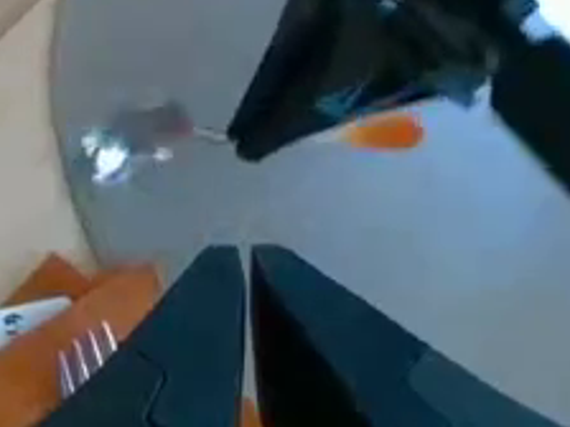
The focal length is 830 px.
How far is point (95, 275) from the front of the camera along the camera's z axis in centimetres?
29.0

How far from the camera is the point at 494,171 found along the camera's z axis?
0.45 meters

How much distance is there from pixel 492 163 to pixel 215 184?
17.4 centimetres

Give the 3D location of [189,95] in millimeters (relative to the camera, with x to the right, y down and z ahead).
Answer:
(-43, -52, 356)

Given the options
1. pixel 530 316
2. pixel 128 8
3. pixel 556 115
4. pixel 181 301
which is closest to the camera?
pixel 181 301

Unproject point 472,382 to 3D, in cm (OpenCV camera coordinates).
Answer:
(1.5, 1.4, 7.4)

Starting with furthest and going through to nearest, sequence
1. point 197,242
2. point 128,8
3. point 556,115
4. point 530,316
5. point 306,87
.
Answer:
point 530,316, point 128,8, point 197,242, point 306,87, point 556,115

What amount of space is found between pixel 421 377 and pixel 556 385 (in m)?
0.34

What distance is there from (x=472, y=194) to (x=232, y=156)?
0.449 feet

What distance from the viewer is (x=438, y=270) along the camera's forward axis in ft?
1.28

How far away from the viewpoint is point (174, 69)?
0.36 m

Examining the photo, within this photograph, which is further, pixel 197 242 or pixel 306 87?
pixel 197 242

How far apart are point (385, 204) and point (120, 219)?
13.6 centimetres

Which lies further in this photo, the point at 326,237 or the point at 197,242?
the point at 326,237

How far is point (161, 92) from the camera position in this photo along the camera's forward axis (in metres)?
0.35

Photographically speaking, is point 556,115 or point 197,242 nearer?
point 556,115

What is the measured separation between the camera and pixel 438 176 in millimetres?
422

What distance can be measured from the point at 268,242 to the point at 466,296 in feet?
0.34

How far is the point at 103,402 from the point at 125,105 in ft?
0.92

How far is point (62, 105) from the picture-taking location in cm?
31.7

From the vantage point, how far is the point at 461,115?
457 mm

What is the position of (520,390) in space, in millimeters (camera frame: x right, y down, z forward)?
(99, 76, 382)

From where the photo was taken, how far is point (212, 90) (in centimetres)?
36.5
